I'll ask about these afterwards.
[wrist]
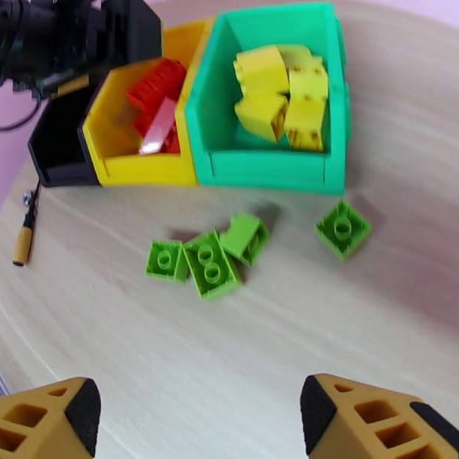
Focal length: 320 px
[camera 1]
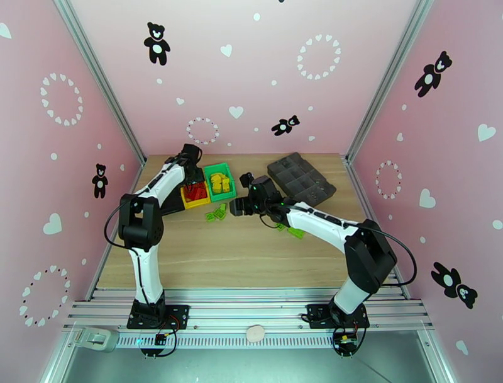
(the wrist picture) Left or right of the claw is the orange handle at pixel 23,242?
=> left
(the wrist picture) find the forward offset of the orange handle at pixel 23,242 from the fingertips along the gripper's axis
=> 28.9 cm
